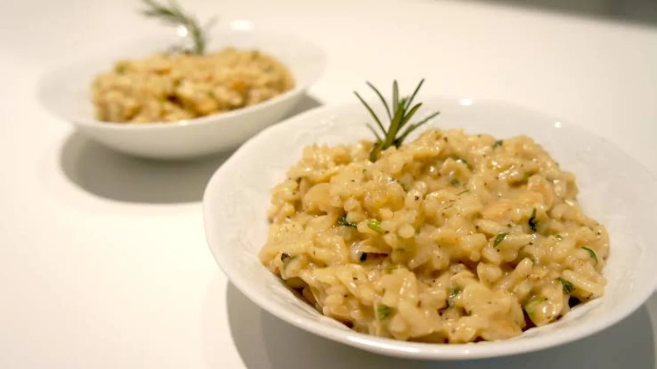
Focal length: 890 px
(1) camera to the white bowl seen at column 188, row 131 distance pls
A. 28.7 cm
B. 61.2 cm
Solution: B
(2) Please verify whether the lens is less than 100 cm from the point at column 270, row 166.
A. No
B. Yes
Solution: B
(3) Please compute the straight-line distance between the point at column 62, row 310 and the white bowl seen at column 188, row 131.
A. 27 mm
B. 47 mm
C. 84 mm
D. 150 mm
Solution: D
